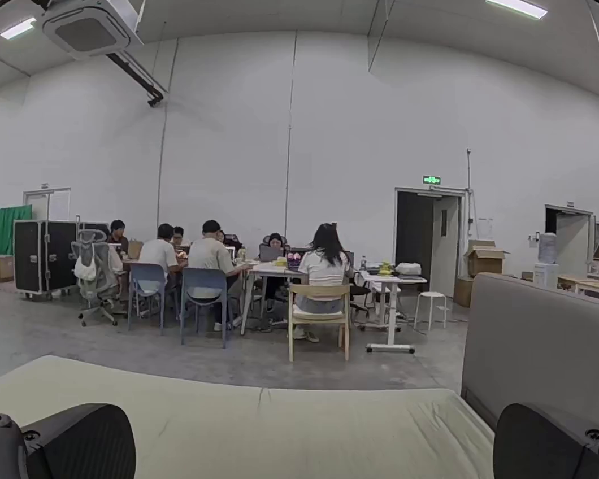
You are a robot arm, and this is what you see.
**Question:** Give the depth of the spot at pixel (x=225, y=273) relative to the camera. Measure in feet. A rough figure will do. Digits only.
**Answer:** 10

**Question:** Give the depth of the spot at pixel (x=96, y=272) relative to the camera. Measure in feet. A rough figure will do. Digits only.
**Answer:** 10

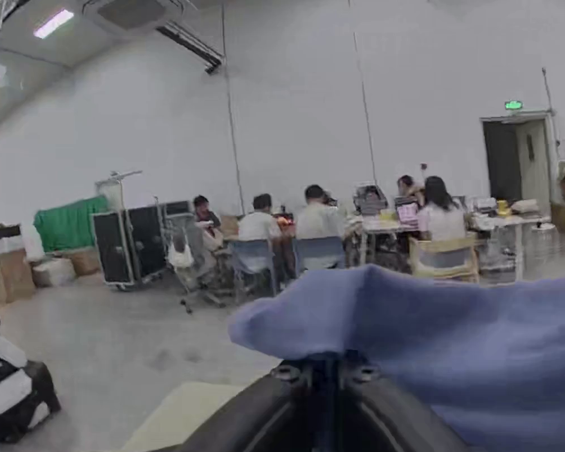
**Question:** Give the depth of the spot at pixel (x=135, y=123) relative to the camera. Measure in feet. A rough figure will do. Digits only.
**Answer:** 22

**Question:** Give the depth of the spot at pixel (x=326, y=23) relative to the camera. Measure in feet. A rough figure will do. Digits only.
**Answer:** 17

